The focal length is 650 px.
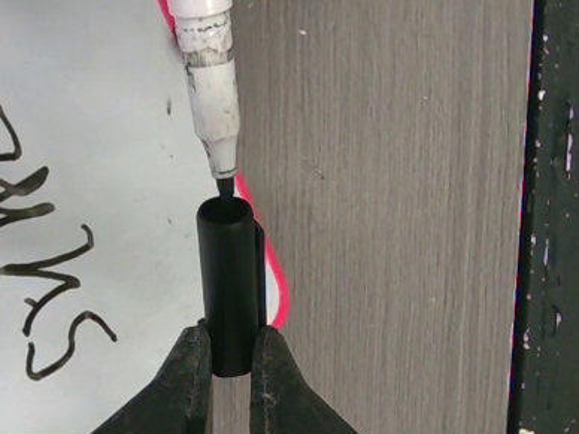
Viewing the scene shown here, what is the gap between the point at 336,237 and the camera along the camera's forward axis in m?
0.375

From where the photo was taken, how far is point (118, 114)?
0.303 metres

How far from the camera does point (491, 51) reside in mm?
379

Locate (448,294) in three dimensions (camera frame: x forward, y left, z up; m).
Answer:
(0.378, -0.091, -0.045)

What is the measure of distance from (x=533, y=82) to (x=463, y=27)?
50mm

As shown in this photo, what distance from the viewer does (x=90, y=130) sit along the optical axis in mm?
290

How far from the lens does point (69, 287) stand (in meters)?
0.263

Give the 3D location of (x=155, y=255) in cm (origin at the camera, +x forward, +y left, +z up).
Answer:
(29.8, 6.3, -1.8)

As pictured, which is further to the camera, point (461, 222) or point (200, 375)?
point (461, 222)

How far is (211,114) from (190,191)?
21.9 centimetres

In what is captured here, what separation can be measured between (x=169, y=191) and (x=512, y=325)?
8.37 inches

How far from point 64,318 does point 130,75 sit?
125 millimetres

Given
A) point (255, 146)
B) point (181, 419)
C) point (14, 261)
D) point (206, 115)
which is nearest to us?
point (181, 419)

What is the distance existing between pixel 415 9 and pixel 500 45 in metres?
0.052

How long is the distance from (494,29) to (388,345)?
0.617 ft

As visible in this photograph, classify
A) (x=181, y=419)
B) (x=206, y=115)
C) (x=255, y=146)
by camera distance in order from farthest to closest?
(x=255, y=146)
(x=206, y=115)
(x=181, y=419)

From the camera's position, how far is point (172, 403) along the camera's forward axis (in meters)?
0.095

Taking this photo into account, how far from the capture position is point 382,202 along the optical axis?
0.376 metres

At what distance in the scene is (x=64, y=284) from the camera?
261mm

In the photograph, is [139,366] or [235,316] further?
[139,366]

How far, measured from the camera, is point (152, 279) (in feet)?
0.962

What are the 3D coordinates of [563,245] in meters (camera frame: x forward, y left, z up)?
(0.380, -0.155, -0.017)
